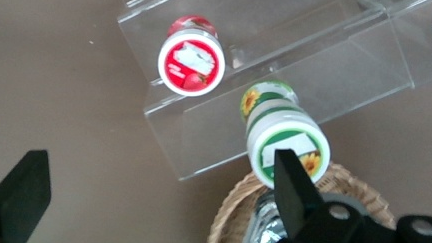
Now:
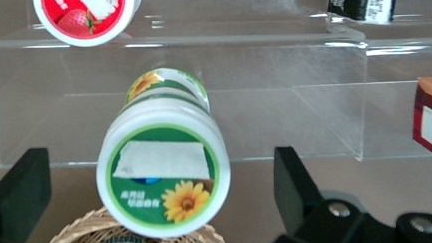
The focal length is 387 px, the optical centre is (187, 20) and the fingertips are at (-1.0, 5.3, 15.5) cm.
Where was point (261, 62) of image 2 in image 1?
[318, 53]
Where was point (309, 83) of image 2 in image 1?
[357, 53]
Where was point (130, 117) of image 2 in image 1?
[258, 133]
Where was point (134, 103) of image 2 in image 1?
[255, 122]
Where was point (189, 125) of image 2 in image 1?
[292, 126]
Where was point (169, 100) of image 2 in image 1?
[274, 113]
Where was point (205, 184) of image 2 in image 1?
[315, 152]
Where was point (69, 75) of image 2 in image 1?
[199, 110]
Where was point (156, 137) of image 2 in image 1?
[277, 139]
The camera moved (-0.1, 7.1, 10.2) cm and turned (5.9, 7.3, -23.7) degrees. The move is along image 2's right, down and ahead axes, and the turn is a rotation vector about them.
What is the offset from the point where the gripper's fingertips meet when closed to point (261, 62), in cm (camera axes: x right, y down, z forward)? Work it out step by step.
Match in image 1: (318, 53)
Lens distortion: small
Without the rotation = (318, 53) rotated by (-5.9, -7.3, 23.7) degrees = (237, 131)
Parallax in y = 131 − 62 = 69 px
Pixels from centre = 131 − 20 = 111 px
Depth = (focal length × move down − pixels from centre × move ahead) ÷ parallax = (387 × 7.1 − 111 × 10.2) ÷ 69 = (2747.7 − 1132.2) ÷ 69 = 1615.5 ÷ 69 = 23.4 cm
Right of the camera = (x − centre x) × depth ÷ focal length = (261 − 187) × 23.4 ÷ 387 = 4.5 cm
Down from the camera = (y − centre y) × depth ÷ focal length = (62 − 20) × 23.4 ÷ 387 = 2.5 cm
From the fingertips = (right, down, depth) − fingertips = (4.5, 2.5, 23.4) − (-1.0, 5.3, 15.5) = (5.5, -2.8, 7.9) cm
Between the fingers? no
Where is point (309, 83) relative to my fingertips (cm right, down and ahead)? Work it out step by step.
Match in image 1: (357, 53)
Lens distortion: small
Without the rotation = (357, 53) rotated by (-5.9, -7.3, 23.7) degrees = (271, 145)
Parallax in y = 145 − 83 = 62 px
Pixels from centre = 145 − 20 = 125 px
Depth = (focal length × move down − pixels from centre × move ahead) ÷ parallax = (387 × 7.1 − 125 × 10.2) ÷ 62 = (2747.7 − 1275) ÷ 62 = 1472.7 ÷ 62 = 23.8 cm
Right of the camera = (x − centre x) × depth ÷ focal length = (309 − 187) × 23.8 ÷ 387 = 7.5 cm
Down from the camera = (y − centre y) × depth ÷ focal length = (83 − 20) × 23.8 ÷ 387 = 3.9 cm
From the fingertips = (right, down, depth) − fingertips = (7.5, 3.9, 23.8) − (-1.0, 5.3, 15.5) = (8.5, -1.4, 8.3) cm
Between the fingers? no
